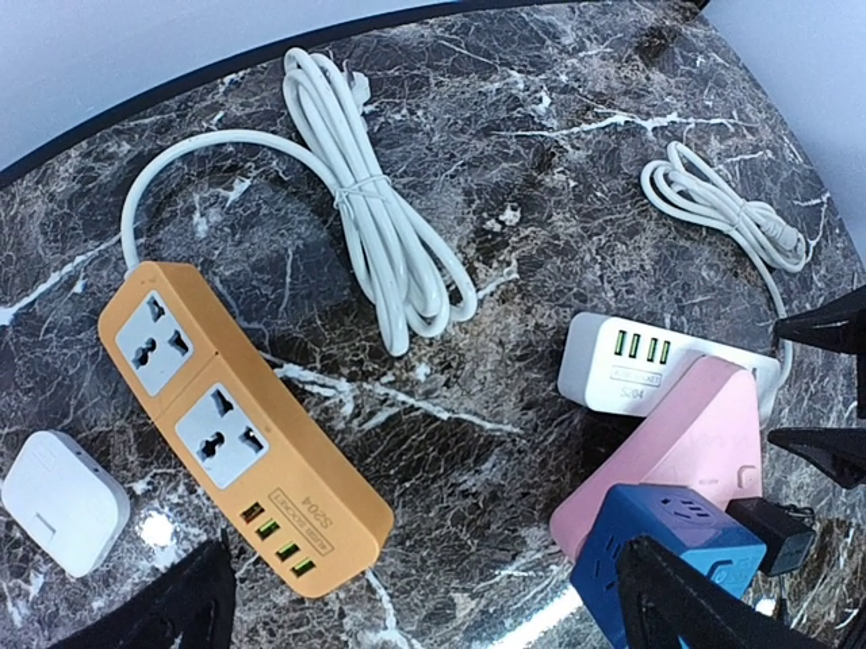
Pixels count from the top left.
For a straight-on approach to the black plug block at (786,537), shift the end effector 18.2 cm right and 7.8 cm down.
The Euclidean distance from the gripper fingertips to the orange socket strip at (302,506) is 9.6 cm.
To line the gripper up with the white adapter at (61,496), it needs to move 17.4 cm left.
The forward offset of the black plug block at (786,537) from the gripper's fingertips along the approach axis is 4.8 cm.
